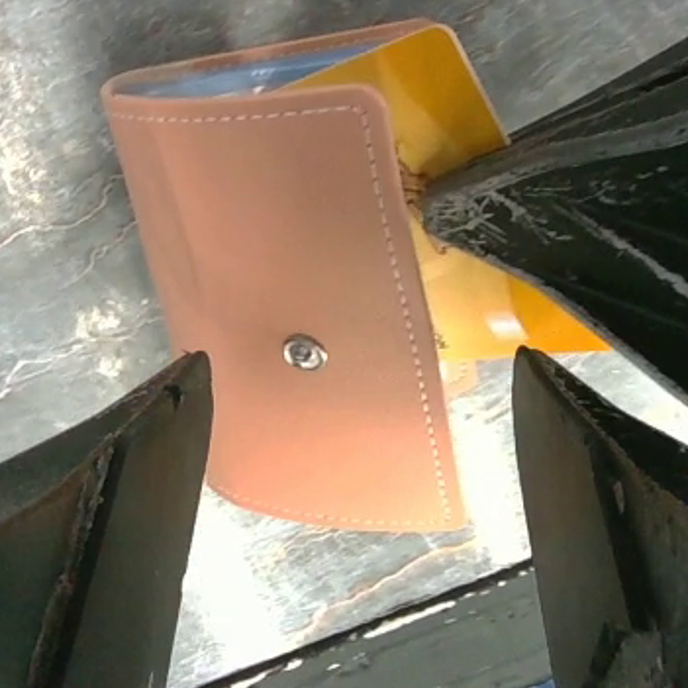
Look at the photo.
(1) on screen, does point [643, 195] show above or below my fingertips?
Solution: above
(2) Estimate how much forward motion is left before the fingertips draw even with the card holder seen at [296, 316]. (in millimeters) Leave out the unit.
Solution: 9
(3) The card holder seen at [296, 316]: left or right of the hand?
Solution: left
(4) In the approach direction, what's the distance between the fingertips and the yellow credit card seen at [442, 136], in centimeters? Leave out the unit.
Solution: 3.8
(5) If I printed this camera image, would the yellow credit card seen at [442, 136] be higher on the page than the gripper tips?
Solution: yes
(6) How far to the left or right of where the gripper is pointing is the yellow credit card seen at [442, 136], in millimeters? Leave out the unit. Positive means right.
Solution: 16
